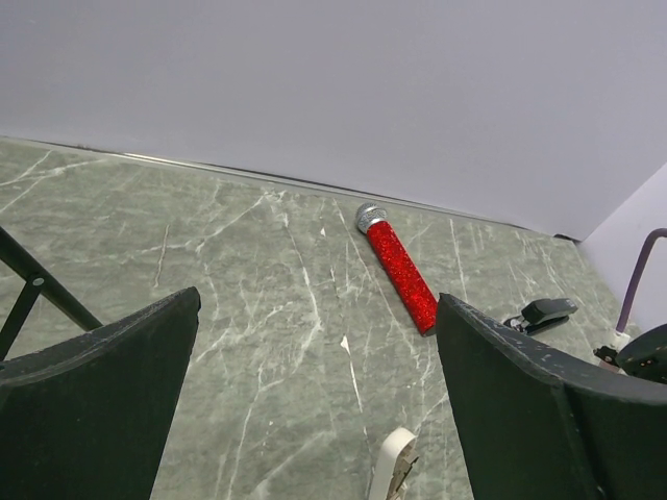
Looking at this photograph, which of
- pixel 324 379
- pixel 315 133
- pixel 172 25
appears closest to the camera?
pixel 324 379

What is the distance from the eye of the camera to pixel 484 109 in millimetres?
662

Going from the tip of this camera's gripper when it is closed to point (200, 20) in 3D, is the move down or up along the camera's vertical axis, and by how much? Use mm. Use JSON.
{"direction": "up", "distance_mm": 312}

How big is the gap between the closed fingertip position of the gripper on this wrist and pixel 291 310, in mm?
364

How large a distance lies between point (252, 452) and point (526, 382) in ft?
1.174

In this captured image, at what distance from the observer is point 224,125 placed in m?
0.620

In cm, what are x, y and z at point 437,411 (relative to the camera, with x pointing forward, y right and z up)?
(47.6, 12.3, -18.7)

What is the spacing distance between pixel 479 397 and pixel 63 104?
658 mm

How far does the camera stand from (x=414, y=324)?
560mm

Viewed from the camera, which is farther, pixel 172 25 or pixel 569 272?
pixel 569 272

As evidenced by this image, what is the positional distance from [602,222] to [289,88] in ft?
2.439

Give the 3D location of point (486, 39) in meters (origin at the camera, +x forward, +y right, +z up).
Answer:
(0.577, 0.220, 0.305)

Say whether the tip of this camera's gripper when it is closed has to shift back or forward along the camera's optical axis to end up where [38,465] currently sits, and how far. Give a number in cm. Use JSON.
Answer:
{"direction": "back", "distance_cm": 7.9}

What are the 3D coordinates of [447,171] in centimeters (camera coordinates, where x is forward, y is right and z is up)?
(74.6, 21.1, 14.9)

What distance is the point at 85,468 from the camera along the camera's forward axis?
0.083m

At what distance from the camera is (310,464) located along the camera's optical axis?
0.387m

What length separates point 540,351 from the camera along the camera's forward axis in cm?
9.1

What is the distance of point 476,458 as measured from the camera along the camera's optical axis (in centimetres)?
10.5

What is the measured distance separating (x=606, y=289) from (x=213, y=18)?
0.839 meters

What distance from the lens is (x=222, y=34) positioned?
529mm

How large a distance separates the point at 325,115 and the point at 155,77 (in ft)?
0.808

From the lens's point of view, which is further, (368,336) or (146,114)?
(146,114)

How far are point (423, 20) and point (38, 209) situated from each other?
0.549 meters

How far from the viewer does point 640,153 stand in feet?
2.500

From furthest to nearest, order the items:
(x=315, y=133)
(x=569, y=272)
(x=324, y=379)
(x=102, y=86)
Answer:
1. (x=569, y=272)
2. (x=315, y=133)
3. (x=102, y=86)
4. (x=324, y=379)

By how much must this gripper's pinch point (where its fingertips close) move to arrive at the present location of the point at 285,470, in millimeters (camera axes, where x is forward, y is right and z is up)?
(227, -38, -185)

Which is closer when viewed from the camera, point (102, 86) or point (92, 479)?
point (92, 479)
